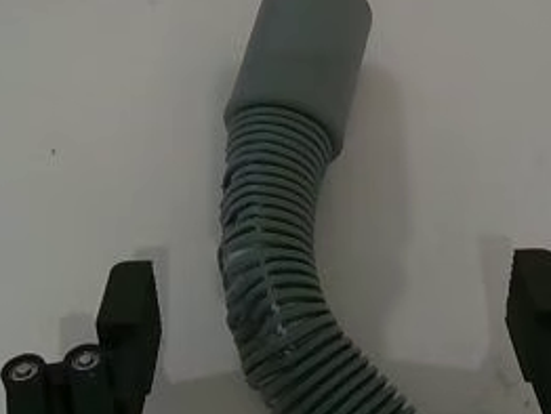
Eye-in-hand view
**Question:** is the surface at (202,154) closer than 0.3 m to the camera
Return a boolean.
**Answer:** true

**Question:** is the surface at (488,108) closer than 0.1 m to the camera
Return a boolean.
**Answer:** false

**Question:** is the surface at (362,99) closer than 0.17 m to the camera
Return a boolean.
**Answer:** false

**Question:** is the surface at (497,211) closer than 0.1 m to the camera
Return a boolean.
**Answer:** false

